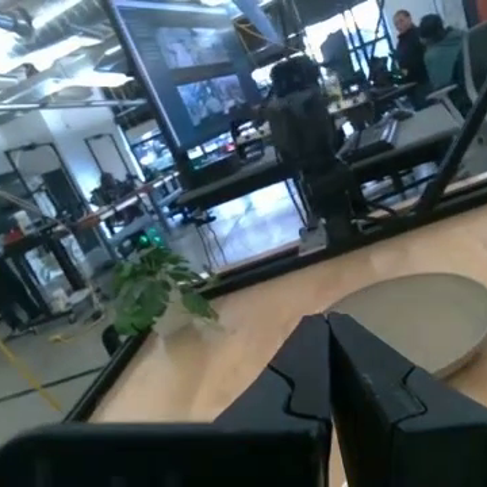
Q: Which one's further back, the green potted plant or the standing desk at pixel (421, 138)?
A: The standing desk
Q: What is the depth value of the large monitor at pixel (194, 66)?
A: 1.267 m
